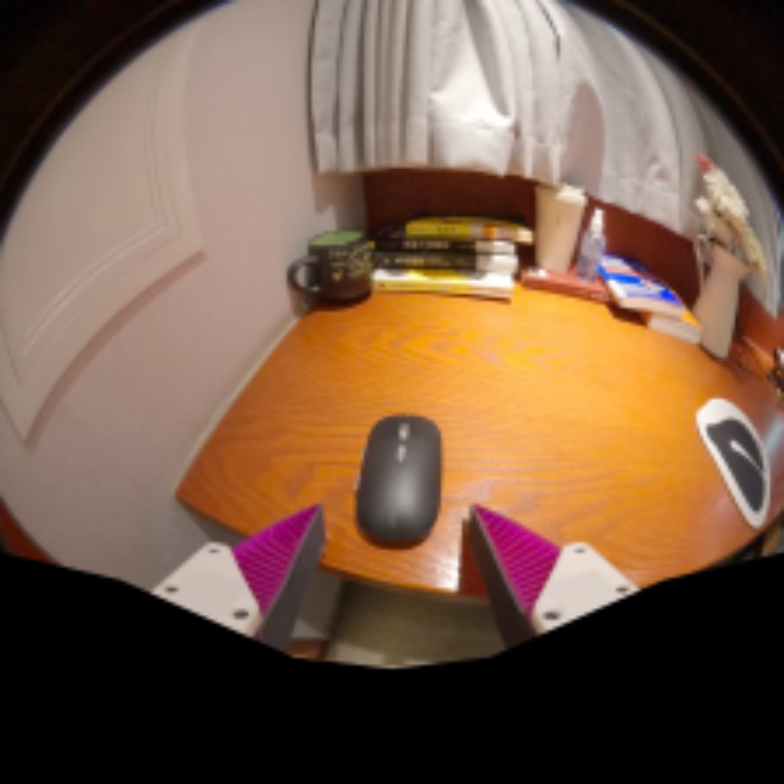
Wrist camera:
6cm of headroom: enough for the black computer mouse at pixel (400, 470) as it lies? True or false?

true

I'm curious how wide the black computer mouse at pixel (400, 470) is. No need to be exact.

5cm

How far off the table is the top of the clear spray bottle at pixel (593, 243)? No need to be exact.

14cm

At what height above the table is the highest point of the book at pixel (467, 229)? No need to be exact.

10cm

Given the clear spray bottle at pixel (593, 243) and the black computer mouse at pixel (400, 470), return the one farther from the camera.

the clear spray bottle

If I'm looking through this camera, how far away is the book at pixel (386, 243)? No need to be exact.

45cm

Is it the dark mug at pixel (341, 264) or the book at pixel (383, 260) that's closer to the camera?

the dark mug

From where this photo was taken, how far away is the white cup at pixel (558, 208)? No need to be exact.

37cm

